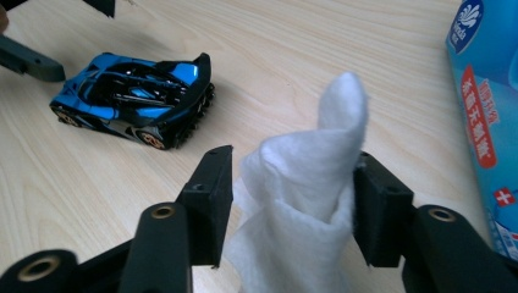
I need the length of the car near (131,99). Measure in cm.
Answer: 13 centimetres.
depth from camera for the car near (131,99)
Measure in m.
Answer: 0.19 metres.
